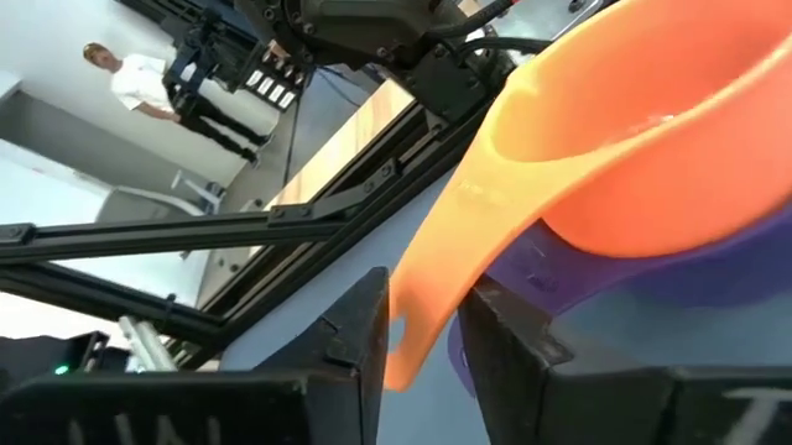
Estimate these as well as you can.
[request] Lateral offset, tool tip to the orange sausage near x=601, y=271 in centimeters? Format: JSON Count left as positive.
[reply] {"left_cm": null}
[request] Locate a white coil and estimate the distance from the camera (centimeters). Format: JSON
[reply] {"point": null, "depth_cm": null}
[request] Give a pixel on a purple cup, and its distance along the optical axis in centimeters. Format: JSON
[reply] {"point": [693, 278], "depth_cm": 13.7}
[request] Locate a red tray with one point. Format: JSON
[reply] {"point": null}
